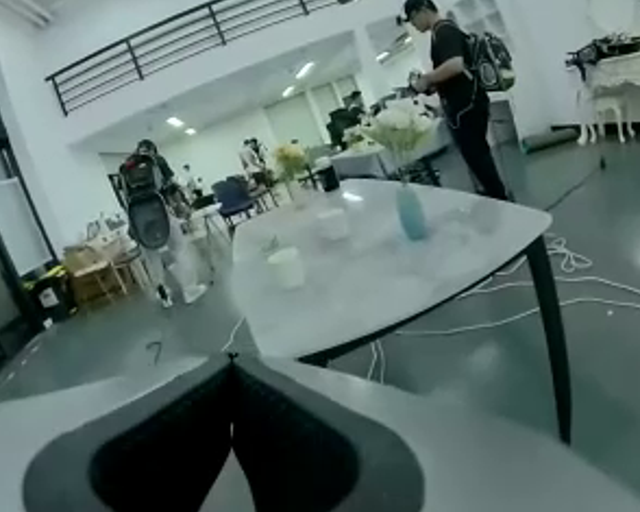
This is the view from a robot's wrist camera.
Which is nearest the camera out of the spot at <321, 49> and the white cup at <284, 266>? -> The white cup at <284, 266>.
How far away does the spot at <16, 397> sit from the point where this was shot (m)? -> 1.837 metres.
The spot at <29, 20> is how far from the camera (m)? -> 3.246 metres.
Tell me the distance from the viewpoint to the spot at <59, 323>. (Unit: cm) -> 321.2 centimetres.
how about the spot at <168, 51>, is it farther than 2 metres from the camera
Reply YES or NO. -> YES.
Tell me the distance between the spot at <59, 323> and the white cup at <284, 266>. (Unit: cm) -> 399.1 centimetres.
